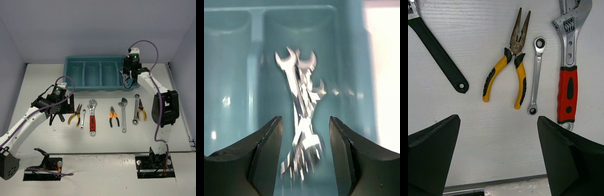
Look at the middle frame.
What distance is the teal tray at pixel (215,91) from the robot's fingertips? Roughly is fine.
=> Roughly 20 centimetres
